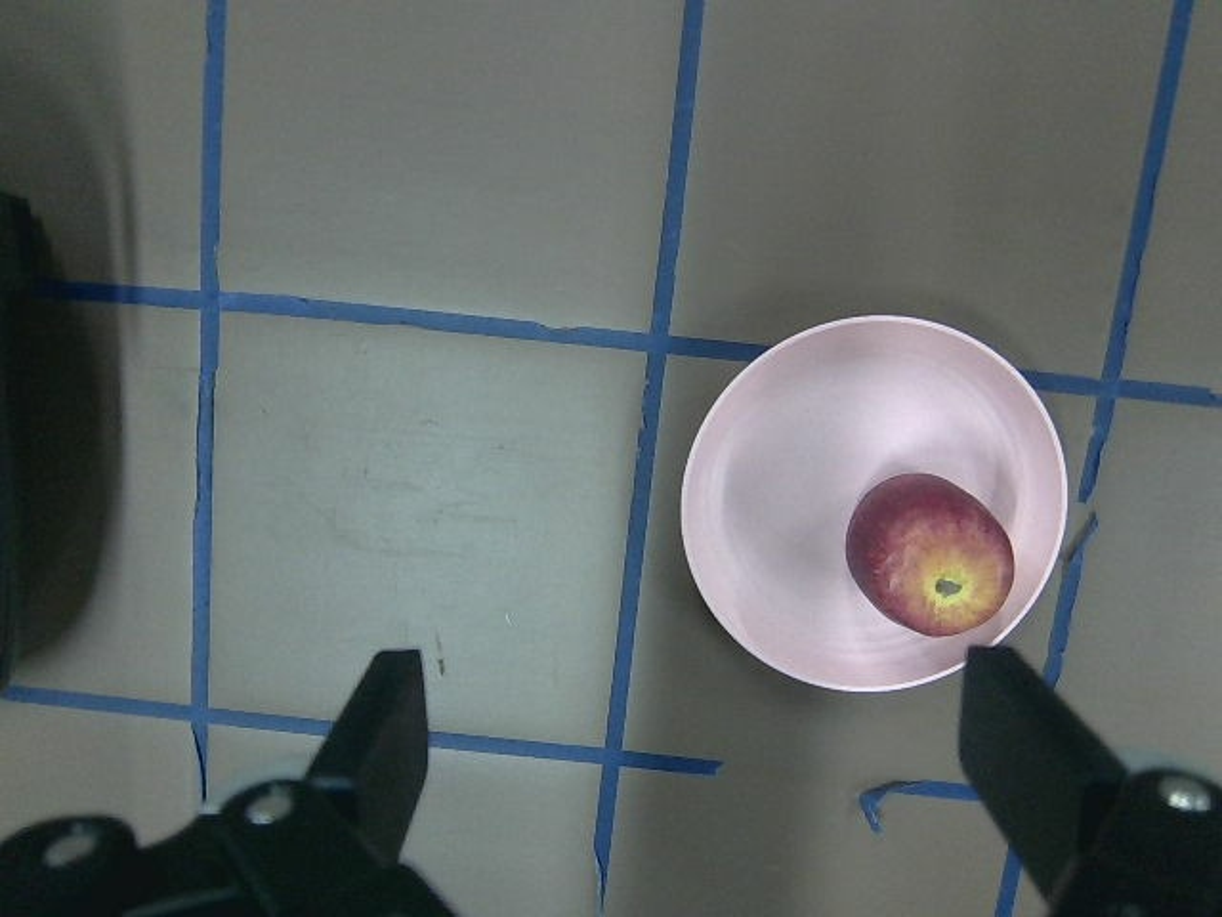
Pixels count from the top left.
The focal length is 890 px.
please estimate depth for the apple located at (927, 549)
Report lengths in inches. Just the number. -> 16.3
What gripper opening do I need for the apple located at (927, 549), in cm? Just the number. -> 8.2
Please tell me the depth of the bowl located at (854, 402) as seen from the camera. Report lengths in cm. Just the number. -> 47.0
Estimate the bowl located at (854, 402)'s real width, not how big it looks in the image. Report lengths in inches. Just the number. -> 7.7
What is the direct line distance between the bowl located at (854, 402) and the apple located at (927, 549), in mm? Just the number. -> 93
